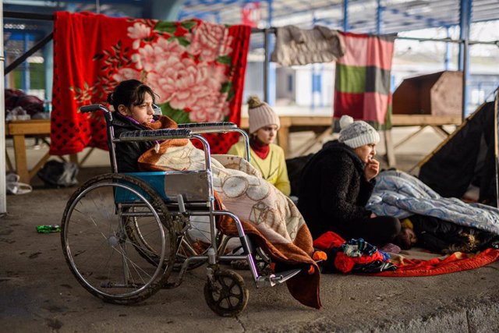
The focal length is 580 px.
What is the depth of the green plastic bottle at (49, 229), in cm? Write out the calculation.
Edges: (36, 229), (60, 228)
Actual size ≈ 18.4 cm
Apparent size = sqrt((60 - 36)^2 + (229 - 228)^2) = 24 px
Depth = focal length * actual size / apparent size = 580 * 18.4 / 24 = 444.7 cm
